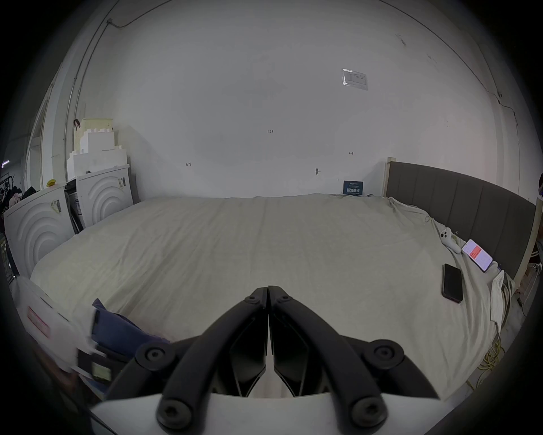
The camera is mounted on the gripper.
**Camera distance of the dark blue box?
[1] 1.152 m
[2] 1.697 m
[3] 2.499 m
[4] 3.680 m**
[1]

